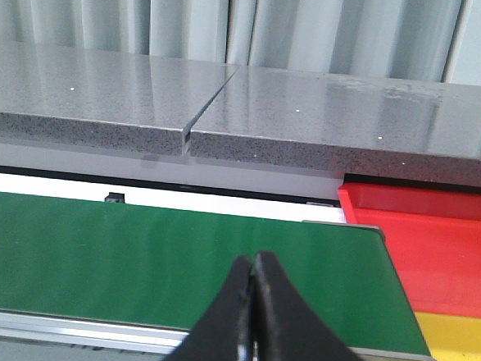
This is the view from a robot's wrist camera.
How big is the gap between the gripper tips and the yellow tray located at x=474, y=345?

31.0 cm.

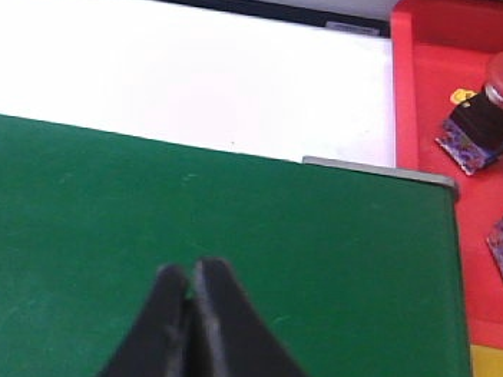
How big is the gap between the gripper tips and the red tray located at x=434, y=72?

41.8 cm.

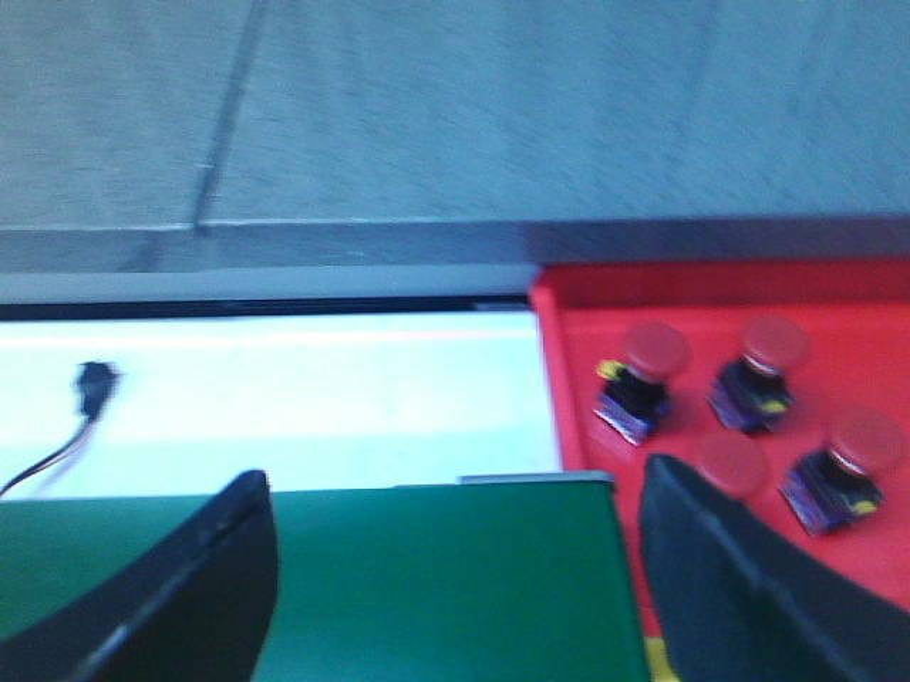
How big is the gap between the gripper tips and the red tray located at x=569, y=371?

35.1 cm.

